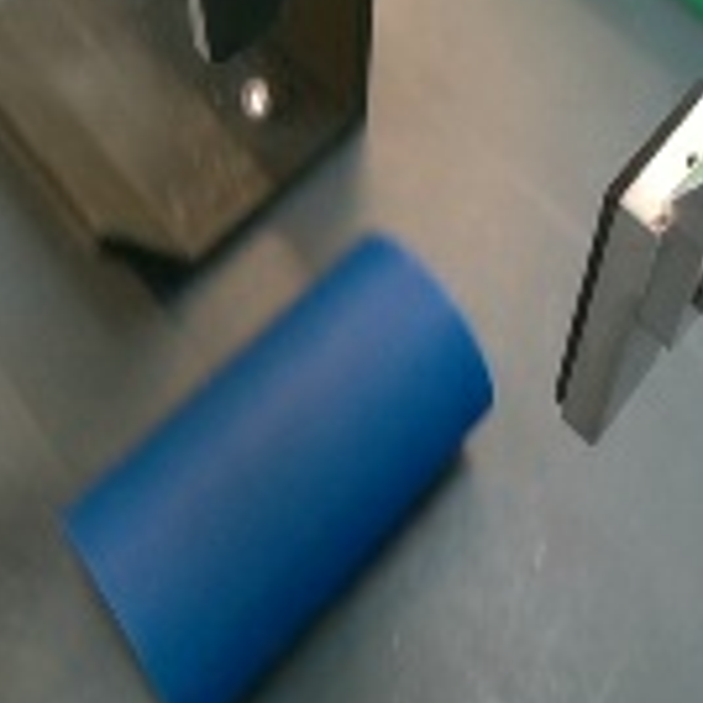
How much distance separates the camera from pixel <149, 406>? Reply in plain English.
Depth: 23.5 cm.

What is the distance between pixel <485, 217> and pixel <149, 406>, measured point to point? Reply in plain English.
Straight line: 11.7 cm.

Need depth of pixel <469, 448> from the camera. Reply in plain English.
23.3 cm or so.

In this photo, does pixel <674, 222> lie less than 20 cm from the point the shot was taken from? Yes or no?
yes

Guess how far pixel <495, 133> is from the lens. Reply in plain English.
Its depth is about 28.7 cm.

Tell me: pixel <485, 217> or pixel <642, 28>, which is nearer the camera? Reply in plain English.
Pixel <485, 217> is closer.

